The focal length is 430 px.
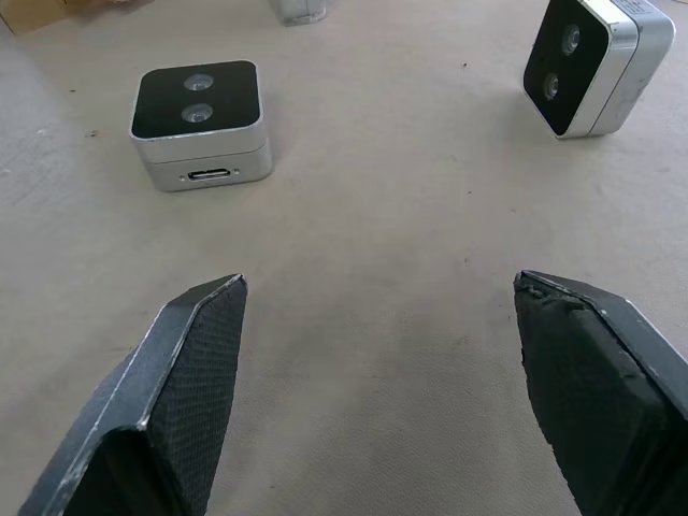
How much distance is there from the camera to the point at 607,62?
141mm

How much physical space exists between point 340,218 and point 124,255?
0.067 m

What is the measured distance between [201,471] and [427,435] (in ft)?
0.165

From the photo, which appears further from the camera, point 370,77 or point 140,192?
point 370,77

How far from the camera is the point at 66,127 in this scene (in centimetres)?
16.6

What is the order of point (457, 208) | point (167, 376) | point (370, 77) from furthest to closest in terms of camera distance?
point (370, 77)
point (457, 208)
point (167, 376)

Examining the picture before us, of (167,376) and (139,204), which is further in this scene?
(139,204)

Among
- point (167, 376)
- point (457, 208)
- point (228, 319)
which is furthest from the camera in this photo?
point (457, 208)

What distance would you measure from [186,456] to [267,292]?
0.059 meters

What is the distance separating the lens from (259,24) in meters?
0.217

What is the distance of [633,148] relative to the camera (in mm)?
163

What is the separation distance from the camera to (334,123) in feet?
0.552

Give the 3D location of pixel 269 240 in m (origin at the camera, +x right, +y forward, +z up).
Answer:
(-0.021, 0.132, 0.005)

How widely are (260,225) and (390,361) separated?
0.197 feet

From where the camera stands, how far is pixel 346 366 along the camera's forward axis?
4.18 inches

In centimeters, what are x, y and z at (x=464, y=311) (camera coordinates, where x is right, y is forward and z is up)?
(3.4, 11.5, -1.4)

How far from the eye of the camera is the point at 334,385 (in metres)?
0.103

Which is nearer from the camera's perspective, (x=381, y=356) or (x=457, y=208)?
(x=381, y=356)

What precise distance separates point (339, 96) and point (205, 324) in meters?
0.133

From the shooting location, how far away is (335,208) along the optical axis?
14.0cm

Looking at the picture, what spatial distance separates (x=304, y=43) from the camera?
203mm

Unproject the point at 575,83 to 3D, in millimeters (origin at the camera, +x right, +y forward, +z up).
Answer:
(86, 153, 63)

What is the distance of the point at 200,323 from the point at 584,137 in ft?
0.534
